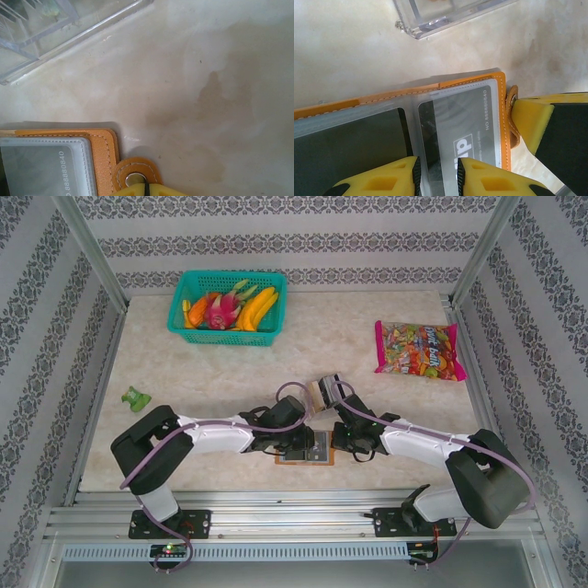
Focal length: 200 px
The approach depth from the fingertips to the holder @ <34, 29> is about 40 mm.
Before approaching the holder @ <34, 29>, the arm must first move 56 mm left and 69 mm up.
